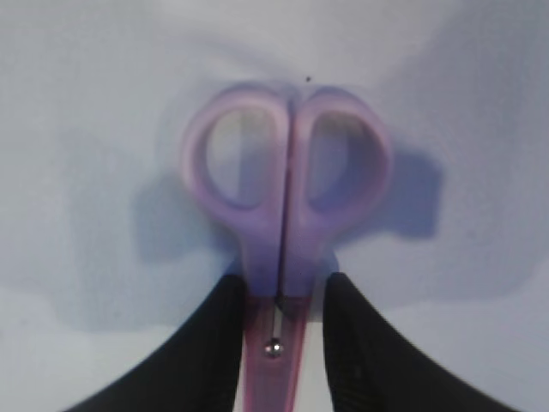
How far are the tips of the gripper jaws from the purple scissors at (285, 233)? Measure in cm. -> Roughly 2.2cm.
